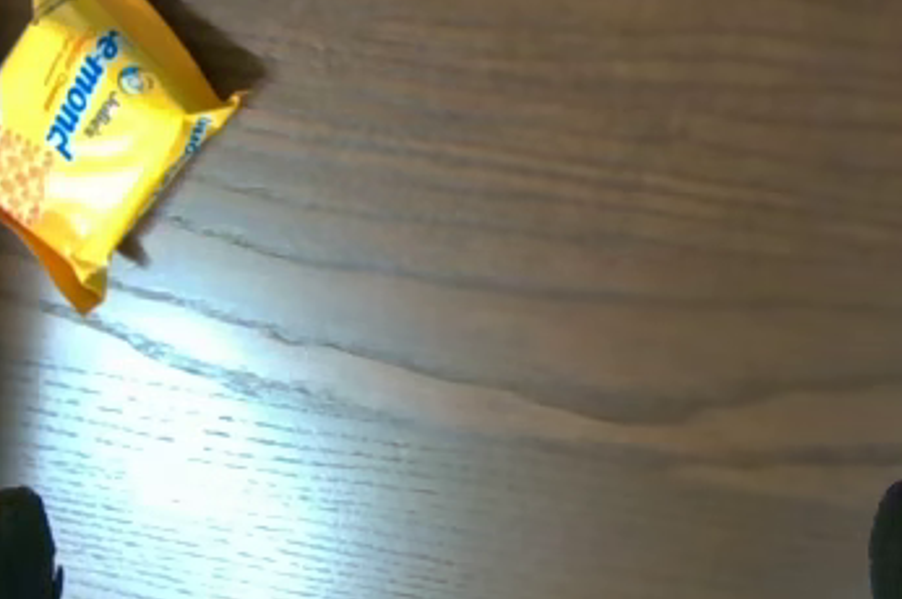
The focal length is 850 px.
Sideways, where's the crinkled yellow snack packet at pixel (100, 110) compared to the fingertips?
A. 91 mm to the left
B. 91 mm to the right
A
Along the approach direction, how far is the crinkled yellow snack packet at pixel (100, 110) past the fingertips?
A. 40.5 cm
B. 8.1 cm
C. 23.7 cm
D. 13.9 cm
D
